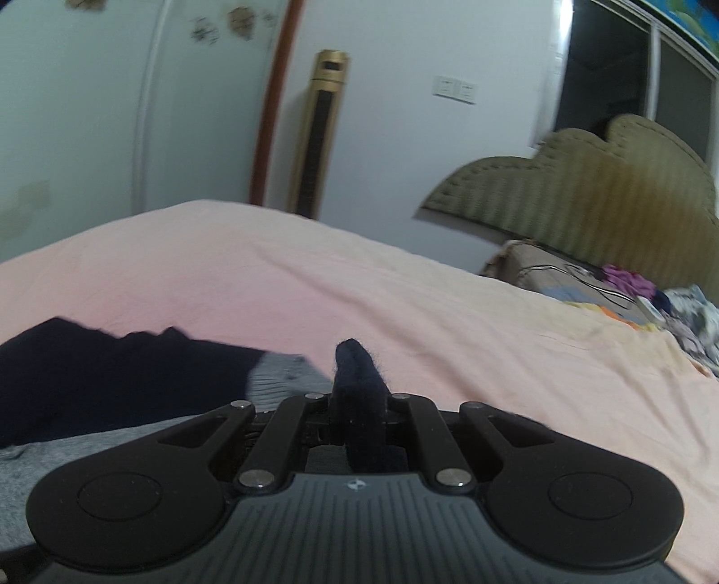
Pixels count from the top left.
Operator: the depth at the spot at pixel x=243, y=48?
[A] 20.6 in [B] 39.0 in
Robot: [B] 39.0 in
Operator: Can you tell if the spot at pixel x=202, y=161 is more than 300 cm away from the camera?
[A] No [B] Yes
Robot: [A] No
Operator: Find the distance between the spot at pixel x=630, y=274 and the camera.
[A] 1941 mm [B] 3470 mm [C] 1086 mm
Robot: [C] 1086 mm
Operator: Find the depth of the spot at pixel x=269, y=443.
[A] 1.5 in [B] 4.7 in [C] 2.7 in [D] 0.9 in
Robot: [C] 2.7 in
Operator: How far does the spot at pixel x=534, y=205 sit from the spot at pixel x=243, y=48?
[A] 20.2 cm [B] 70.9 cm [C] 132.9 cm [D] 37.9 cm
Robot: [C] 132.9 cm
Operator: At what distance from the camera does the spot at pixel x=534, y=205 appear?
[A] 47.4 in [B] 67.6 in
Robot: [A] 47.4 in
